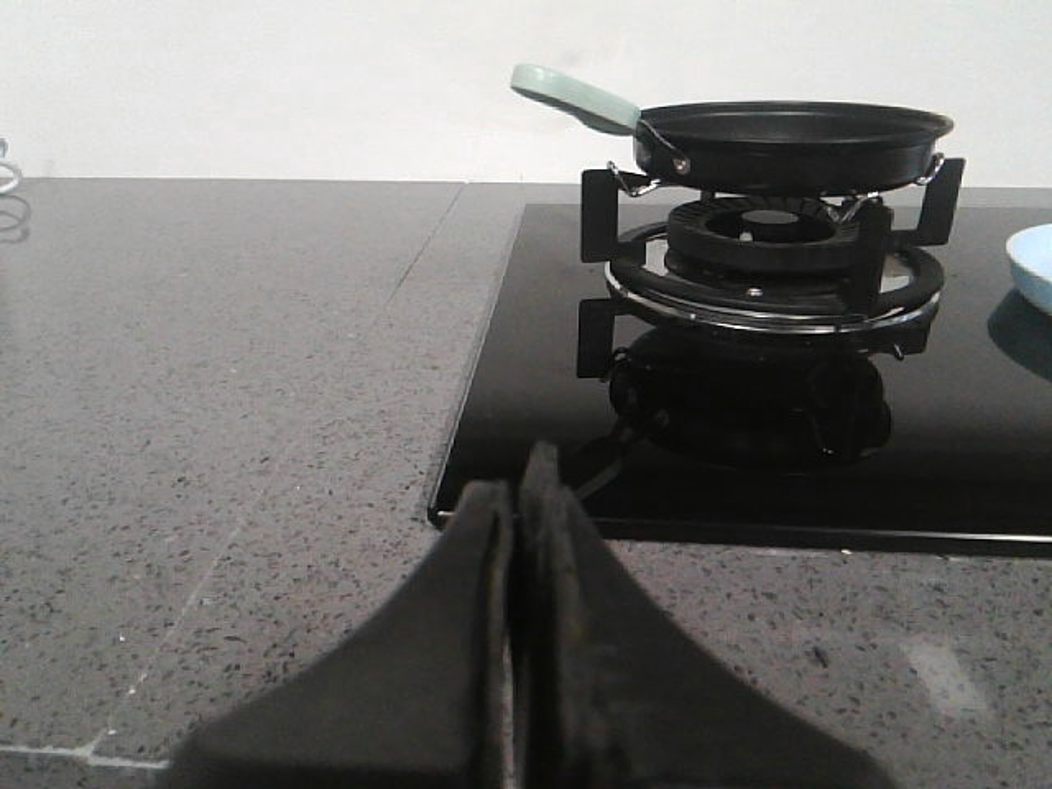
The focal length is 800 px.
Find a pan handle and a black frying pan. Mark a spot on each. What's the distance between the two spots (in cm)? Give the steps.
Pan handle: at (609, 114), depth ≈ 35.8 cm
Black frying pan: at (707, 152), depth ≈ 37.1 cm
Gap in the image plane ≈ 4.9 cm
Depth gap = 37.1 - 35.8 = 1.3 cm
Distance = √(gap in the image plane² + depth gap²) = √(4.9² + 1.3²) = 5.1 cm
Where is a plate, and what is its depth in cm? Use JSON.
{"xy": [1028, 247], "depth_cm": 44.5}
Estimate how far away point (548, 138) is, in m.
0.700
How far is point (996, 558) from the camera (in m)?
0.239
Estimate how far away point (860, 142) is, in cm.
35.4
